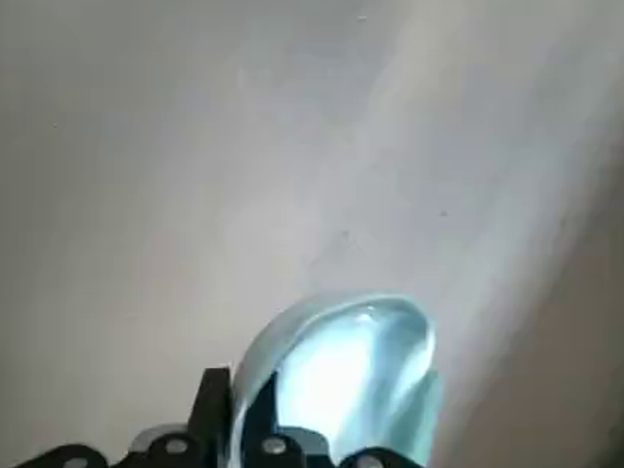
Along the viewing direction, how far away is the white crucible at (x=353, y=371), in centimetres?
It's about 16cm away.
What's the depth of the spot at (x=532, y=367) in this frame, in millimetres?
About 632mm from the camera.
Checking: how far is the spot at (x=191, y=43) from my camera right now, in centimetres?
Maybe 27cm.
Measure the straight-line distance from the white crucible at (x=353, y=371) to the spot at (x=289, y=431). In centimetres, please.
It's about 4cm.
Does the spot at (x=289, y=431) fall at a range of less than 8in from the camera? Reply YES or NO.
YES
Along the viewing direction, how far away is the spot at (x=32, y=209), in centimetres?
Somewhere near 26cm.
